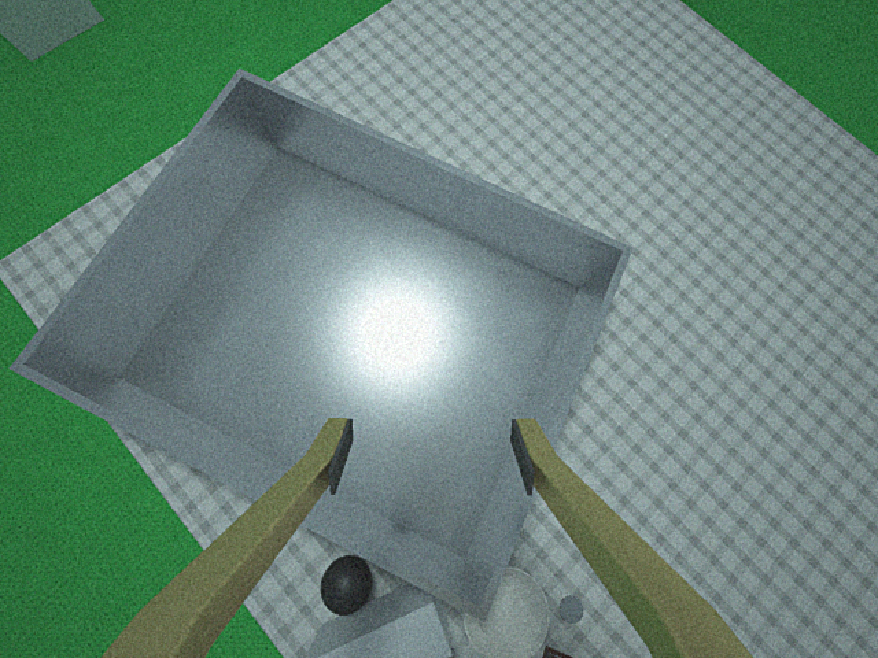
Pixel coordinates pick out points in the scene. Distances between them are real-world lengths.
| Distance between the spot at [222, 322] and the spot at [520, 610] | 38.8 centimeters |
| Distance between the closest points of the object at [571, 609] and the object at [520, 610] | 1.8 centimeters |
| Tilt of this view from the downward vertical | 13 degrees |
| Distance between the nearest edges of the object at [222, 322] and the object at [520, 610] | 0.7 centimeters |
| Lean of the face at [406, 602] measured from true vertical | 0 degrees |
